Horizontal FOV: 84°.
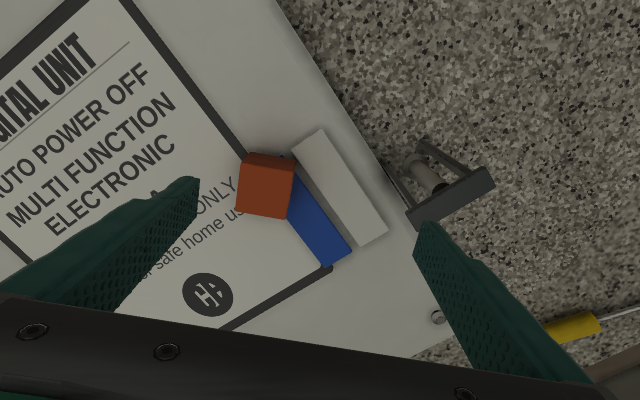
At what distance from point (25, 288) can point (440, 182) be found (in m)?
0.273

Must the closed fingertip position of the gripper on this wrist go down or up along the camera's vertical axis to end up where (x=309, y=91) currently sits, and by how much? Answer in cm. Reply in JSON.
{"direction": "up", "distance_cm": 12.0}

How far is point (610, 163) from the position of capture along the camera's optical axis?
0.433 m

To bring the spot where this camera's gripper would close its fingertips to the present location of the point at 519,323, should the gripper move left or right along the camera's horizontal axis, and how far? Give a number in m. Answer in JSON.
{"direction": "right", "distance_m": 0.073}

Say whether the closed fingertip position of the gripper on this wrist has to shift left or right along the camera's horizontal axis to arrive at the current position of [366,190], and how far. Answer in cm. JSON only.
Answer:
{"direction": "right", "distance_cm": 5.7}

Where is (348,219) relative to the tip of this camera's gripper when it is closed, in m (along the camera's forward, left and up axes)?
(0.194, -0.038, -0.011)

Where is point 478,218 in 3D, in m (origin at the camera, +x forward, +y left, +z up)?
(0.456, -0.203, -0.024)

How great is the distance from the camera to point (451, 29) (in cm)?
38.2

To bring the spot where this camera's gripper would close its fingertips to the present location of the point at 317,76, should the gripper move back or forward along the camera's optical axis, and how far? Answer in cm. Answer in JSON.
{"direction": "forward", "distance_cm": 15.4}

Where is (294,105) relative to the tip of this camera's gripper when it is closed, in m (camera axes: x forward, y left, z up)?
(0.156, 0.020, 0.107)

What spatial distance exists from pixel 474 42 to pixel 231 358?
41.9 cm

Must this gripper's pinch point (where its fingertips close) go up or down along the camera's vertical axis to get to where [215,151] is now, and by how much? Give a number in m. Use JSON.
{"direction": "up", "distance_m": 0.062}

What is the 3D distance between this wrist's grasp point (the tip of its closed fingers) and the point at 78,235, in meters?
0.117

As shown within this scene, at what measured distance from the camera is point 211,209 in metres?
0.401

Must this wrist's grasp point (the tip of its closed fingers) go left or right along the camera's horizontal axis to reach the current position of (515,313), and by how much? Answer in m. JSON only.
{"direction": "right", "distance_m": 0.075}

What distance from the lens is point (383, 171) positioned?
40.6cm

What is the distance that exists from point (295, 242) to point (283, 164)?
0.350 ft

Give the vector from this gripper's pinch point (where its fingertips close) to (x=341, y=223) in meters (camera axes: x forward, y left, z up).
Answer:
(0.201, -0.030, -0.016)

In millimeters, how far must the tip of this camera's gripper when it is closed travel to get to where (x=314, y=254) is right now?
216

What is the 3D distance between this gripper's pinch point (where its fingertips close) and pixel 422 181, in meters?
0.155
